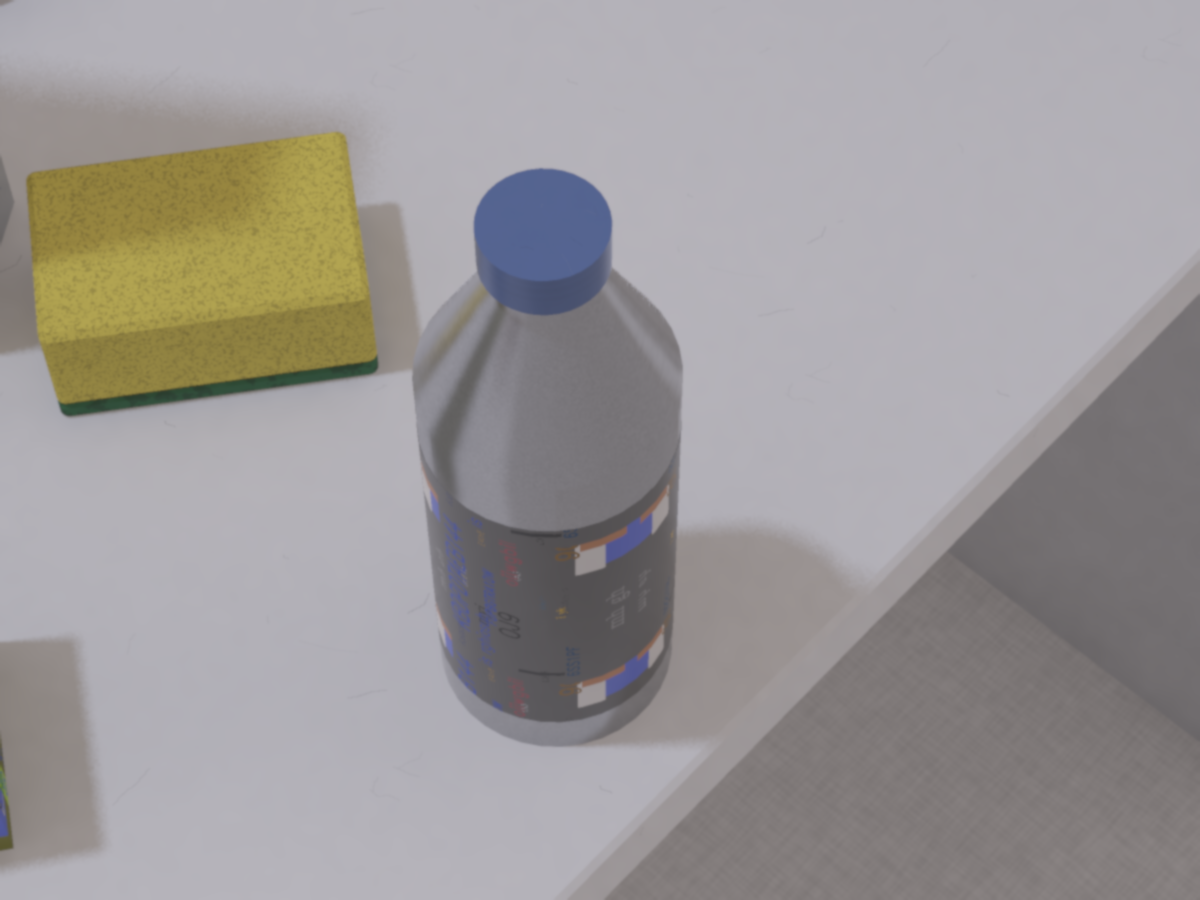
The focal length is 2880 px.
3D distance between the bottle seen at x=550, y=470 and the sponge seen at x=200, y=274: 7.3 in
the sponge seen at x=200, y=274 distance from lens: 31.5 in
the bottle seen at x=550, y=470 depth from viewpoint: 25.6 in
nearest to cam (the spot at pixel x=466, y=224|the spot at pixel x=484, y=242): The spot at pixel x=484, y=242
